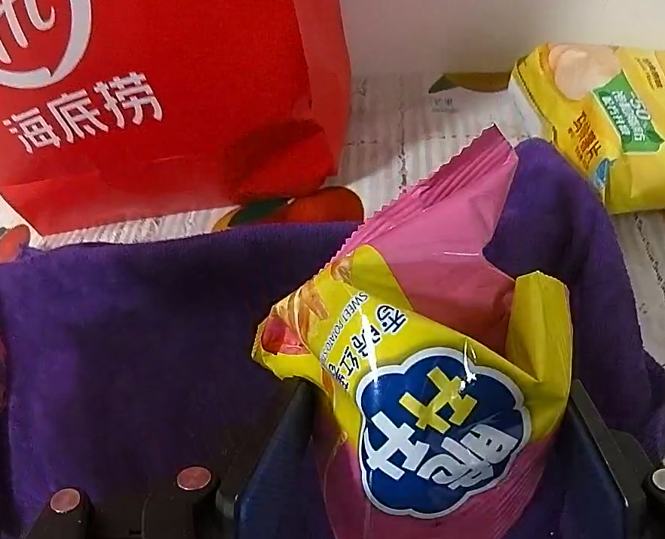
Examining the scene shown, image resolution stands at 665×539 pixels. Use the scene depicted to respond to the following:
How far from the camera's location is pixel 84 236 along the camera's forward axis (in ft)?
0.881

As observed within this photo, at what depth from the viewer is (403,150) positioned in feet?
0.842

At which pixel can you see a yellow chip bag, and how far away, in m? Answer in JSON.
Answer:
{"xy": [641, 134], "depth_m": 0.168}

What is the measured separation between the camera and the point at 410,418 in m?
0.080

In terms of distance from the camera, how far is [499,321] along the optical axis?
0.306 ft

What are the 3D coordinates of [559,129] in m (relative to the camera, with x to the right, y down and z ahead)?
(0.108, -0.070, 0.199)

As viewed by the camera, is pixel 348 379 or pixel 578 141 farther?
pixel 578 141

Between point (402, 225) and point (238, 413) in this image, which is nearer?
point (402, 225)

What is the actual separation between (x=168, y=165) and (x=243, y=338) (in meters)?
0.092

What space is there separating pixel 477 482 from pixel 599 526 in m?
0.026

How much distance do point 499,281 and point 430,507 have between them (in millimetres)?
51

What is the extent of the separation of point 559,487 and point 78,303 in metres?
0.235

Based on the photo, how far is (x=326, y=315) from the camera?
0.096m

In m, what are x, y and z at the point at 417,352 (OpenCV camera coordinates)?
(0.015, 0.015, 0.081)

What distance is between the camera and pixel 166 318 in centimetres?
20.9

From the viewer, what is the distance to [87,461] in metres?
0.184

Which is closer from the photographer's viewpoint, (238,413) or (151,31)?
(151,31)

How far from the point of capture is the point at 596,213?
6.14 inches
